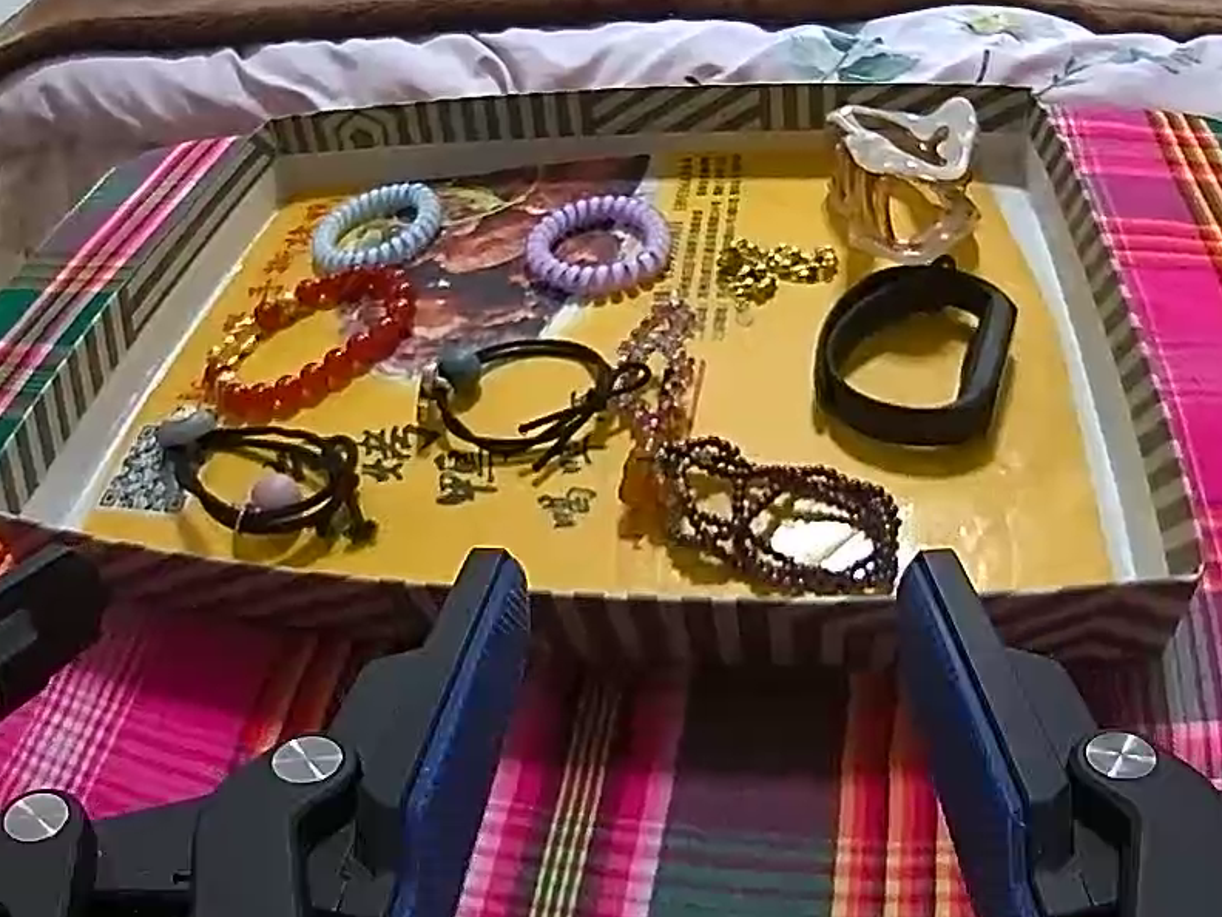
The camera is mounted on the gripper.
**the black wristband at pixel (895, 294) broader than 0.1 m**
no

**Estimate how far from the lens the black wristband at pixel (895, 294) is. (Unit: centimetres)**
28.2 cm

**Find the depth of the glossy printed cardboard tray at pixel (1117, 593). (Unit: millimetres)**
177 mm

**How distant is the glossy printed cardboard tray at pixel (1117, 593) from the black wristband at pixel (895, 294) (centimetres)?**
12.6 cm

